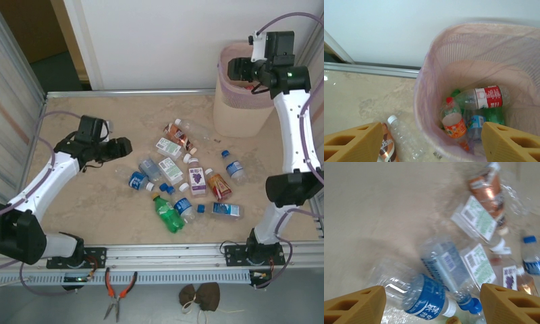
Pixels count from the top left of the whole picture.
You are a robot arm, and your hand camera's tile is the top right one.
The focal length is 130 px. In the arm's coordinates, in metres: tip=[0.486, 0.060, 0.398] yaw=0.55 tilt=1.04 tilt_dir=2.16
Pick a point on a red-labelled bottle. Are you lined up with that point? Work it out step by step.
Red-labelled bottle: at (485, 97)
Going straight down, the gripper lands at: (437, 143)
Gap right in the picture ≈ 0.130 m
Gap up in the picture ≈ 0.140 m
Picture right, in the arm's axes = (cos(yaw), sin(yaw)) = (cos(0.55), sin(0.55)) = (0.853, 0.523)
Picture up, in the arm's axes = (-sin(yaw), cos(yaw)) = (-0.523, 0.853)
Move = gap right × picture right + gap up × picture up = 0.130 × (0.853, 0.523) + 0.140 × (-0.523, 0.853) = (0.038, 0.187) m
Goal = tip + move = (0.486, 0.060) + (0.038, 0.187) = (0.524, 0.247) m
Distance to move = √(0.038² + 0.187²) = 0.191 m
Lined up (within 0.02 m)? 0.191 ≥ 0.02, so no
